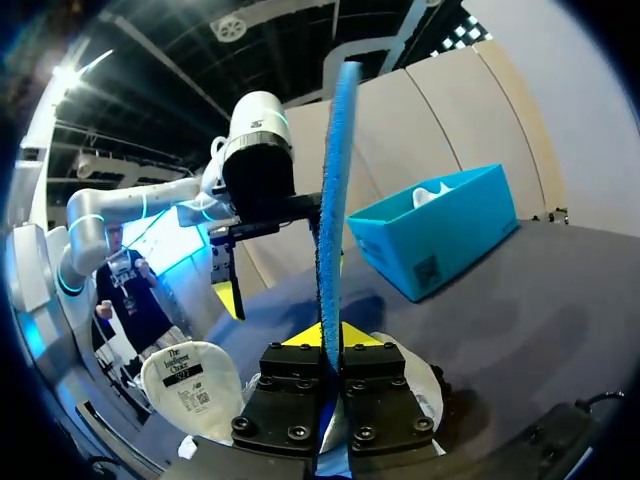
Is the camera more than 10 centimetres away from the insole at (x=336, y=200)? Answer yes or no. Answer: no
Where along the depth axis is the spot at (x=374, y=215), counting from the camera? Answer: The depth is 65.6 centimetres.
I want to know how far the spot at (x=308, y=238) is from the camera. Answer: Around 165.5 centimetres.
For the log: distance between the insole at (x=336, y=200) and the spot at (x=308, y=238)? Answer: Around 159.9 centimetres, point to point.
